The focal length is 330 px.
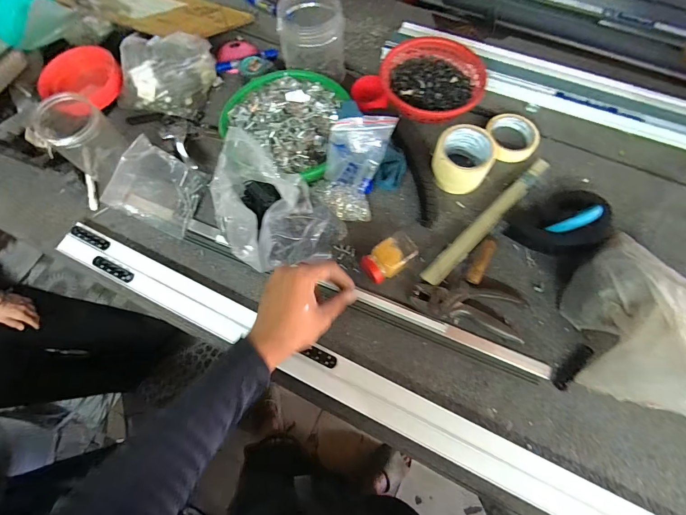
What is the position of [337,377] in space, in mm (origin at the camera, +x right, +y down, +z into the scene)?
(-8, 180, 499)

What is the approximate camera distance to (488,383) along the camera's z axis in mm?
503

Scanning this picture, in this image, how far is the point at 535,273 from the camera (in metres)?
0.566

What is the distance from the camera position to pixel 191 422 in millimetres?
332

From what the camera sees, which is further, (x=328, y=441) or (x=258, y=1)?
(x=328, y=441)

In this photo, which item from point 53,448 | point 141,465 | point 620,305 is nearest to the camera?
point 141,465

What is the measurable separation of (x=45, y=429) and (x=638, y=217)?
2.070 m

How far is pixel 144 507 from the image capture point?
290 mm

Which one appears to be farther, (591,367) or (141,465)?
(591,367)

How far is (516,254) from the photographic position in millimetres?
576

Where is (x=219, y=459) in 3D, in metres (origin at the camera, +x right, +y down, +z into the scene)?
(-0.443, 0.723, 1.195)

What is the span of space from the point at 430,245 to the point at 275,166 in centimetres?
30.1

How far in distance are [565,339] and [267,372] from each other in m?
0.465

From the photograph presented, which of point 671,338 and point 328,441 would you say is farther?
point 328,441

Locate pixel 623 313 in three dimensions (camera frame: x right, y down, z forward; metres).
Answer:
(0.388, 0.078, 0.461)

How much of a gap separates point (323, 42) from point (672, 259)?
2.421ft

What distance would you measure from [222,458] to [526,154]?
133.7cm

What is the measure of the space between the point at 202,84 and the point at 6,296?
0.790 meters

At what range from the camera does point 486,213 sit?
1.904ft

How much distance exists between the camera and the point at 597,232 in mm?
521

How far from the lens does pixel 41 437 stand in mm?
1352

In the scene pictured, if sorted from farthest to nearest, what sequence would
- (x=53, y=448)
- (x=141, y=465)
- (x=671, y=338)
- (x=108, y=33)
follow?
(x=53, y=448) > (x=108, y=33) > (x=671, y=338) > (x=141, y=465)

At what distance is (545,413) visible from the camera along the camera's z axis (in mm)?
489
